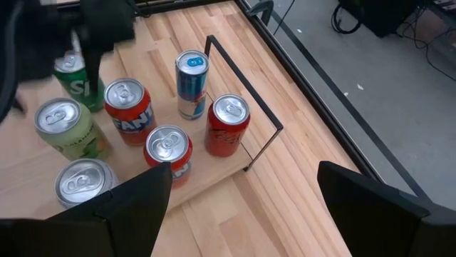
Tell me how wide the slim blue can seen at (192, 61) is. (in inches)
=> 1.8 inches.
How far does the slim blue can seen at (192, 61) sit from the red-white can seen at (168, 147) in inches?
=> 5.7 inches.
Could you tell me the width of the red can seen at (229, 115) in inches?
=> 2.5 inches.
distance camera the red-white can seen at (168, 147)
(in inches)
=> 11.9 inches.
